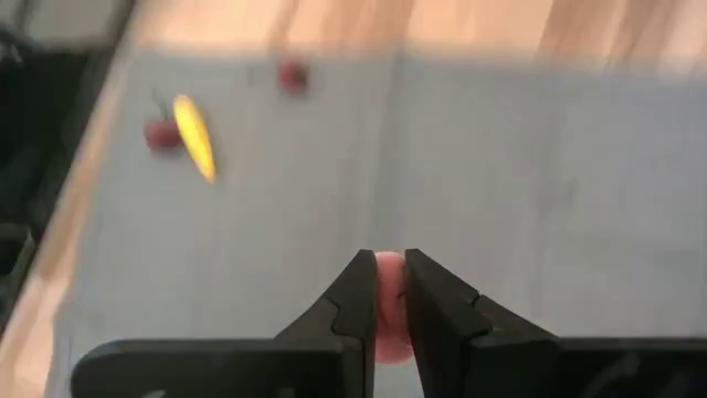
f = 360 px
(1) Checking: how far is the small pink fruit at (387, 303) from my camera right now, in mm? Roughly is fine.
Solution: 100 mm
(2) How long would a straight line from the point at (317, 317) to the small pink fruit at (387, 303) be, in mm? Roughly is fine.
Solution: 40 mm
(3) distance from camera to the point at (444, 205), in mm? Roughly is fine.
Solution: 232 mm
(4) depth check: the point at (317, 317) vs the point at (463, 203), which is farther
Solution: the point at (463, 203)
(5) Work out which of the point at (248, 144) and the point at (555, 149) is closer to the camera.
Solution: the point at (555, 149)
